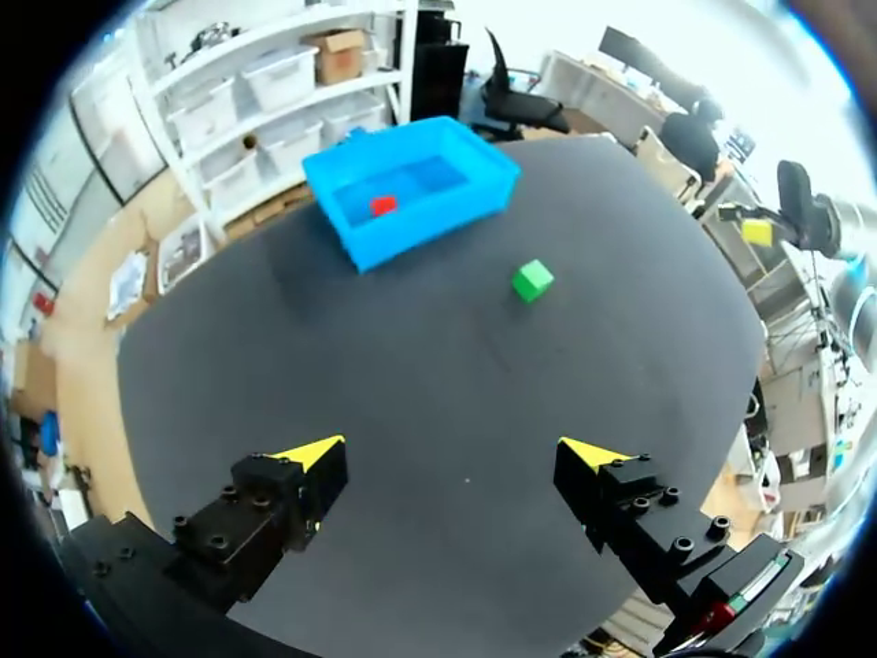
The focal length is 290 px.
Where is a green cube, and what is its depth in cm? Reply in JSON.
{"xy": [535, 280], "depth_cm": 29.9}
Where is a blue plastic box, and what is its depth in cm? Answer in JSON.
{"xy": [446, 177], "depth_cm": 38.5}
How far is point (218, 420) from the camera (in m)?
0.219
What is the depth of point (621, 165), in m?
0.510
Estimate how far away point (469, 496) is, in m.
0.236
